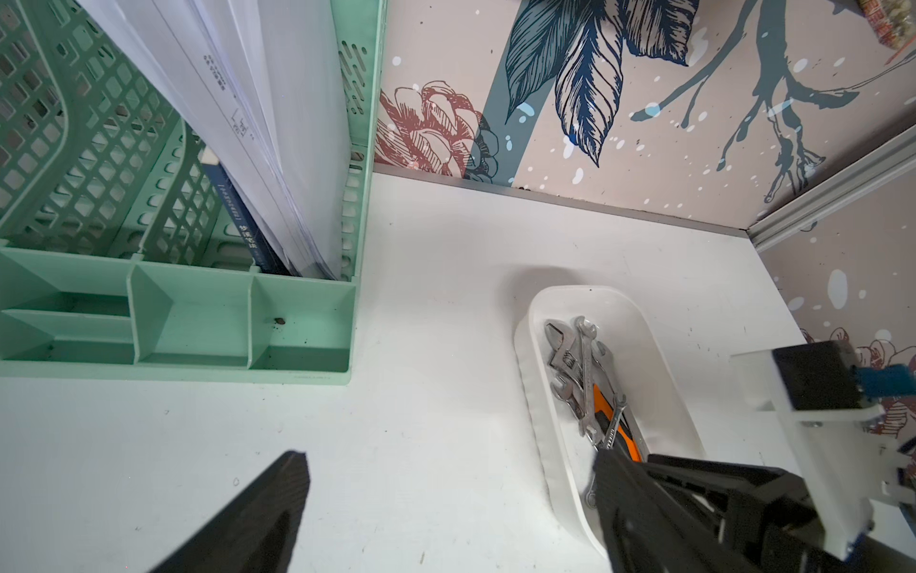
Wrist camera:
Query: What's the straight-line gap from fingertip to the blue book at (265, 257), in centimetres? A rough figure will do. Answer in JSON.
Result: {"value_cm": 24}
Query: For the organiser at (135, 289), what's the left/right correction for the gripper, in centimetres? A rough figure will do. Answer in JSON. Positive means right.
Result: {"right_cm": -24}
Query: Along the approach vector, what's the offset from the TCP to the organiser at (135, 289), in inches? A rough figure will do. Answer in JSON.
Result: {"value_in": 6}
